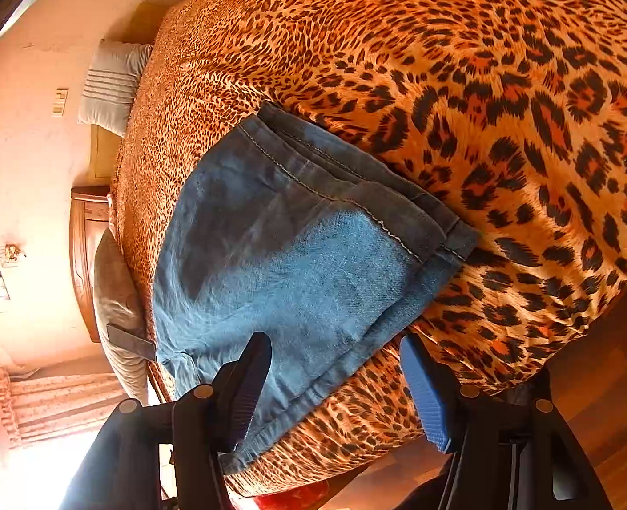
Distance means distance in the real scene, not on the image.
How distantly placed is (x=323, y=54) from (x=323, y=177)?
115mm

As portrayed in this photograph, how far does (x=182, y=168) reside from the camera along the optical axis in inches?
14.57

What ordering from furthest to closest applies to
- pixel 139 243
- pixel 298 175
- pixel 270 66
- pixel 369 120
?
pixel 139 243
pixel 270 66
pixel 298 175
pixel 369 120

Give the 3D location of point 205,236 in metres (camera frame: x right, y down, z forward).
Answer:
(-0.099, -0.017, 0.236)

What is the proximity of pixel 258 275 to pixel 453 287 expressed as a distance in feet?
0.429

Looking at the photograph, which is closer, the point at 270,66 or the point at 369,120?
the point at 369,120

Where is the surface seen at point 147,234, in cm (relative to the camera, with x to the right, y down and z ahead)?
(-37.9, -5.0, 54.2)

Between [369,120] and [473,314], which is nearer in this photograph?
[473,314]

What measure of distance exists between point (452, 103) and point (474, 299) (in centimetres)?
10.4

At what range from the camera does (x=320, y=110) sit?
17.2 centimetres

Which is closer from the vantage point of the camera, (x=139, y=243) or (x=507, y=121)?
(x=507, y=121)

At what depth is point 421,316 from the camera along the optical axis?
14.1 cm

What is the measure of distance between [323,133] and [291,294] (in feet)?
0.361

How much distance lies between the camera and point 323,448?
0.207 meters

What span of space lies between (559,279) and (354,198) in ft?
0.368

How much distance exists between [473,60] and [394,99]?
5.6 cm

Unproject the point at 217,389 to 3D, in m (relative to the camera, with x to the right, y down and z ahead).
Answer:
(-0.033, 0.044, 0.079)

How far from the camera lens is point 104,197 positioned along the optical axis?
1.423 m

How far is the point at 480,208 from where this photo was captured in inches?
4.40

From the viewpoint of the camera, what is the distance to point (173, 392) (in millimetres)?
550

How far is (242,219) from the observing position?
20.9cm

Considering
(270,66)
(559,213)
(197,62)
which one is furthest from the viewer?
(197,62)

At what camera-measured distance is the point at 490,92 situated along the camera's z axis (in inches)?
3.95
